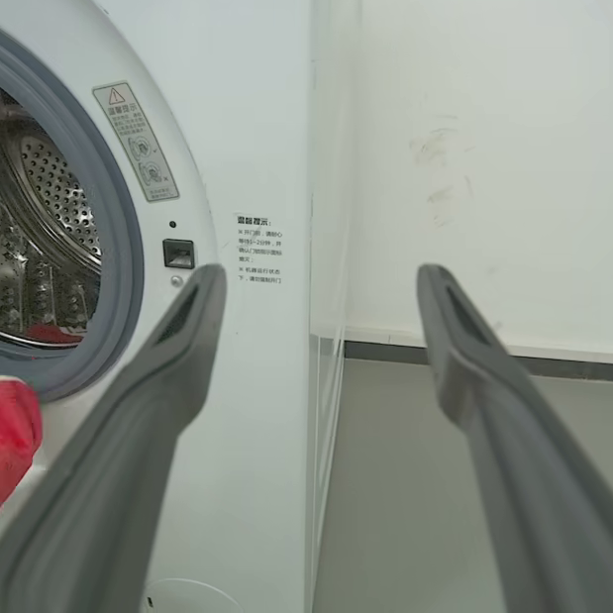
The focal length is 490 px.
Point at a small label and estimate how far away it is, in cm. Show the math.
Pixel: (116, 99)
Opposite edges: (109, 85), (167, 199)
Size in pixels = √((167 − 109)² + (199 − 85)²) = 128 px
True size ≈ 8.3 cm
Depth = focal length × true size ÷ size in pixels = 490 × 8.3 ÷ 128 = 31.8 cm
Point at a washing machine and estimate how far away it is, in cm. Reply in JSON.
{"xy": [20, 96], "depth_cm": 32.8}
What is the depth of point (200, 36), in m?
0.281
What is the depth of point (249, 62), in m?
0.283
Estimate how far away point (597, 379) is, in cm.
99.6
